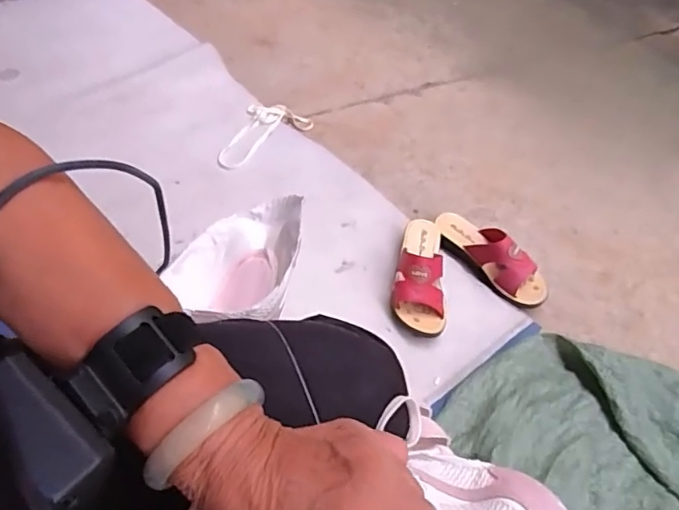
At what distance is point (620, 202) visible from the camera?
1161 millimetres

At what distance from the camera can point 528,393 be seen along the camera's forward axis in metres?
0.83

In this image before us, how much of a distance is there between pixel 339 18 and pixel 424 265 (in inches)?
39.10

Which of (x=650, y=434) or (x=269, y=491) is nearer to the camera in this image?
(x=269, y=491)

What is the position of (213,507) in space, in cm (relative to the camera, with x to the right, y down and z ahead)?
(-5.5, 10.9, 24.2)

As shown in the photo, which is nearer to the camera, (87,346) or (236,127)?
(87,346)

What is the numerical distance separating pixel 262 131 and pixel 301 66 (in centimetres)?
27.0

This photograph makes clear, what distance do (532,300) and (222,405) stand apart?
0.79 meters

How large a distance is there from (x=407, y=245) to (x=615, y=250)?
0.41m

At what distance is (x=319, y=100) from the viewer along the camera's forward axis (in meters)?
1.27

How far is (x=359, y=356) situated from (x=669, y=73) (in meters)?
1.62

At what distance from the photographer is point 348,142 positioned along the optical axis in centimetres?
120.3

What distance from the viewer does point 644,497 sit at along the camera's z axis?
76.4cm

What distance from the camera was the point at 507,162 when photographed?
48.86 inches

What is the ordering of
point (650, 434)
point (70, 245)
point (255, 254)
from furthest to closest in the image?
point (650, 434) > point (255, 254) > point (70, 245)

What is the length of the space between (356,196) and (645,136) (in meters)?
0.81

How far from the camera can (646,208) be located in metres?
1.15

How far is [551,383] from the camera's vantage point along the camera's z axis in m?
0.85

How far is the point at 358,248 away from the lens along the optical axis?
1.00 m

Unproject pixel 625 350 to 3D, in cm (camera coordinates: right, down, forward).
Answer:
(46.0, 15.1, 91.0)

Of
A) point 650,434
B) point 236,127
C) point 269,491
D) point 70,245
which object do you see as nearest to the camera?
point 269,491

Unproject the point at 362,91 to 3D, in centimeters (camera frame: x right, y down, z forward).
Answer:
(5.4, -40.5, 132.5)

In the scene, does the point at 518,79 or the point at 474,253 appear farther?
the point at 518,79
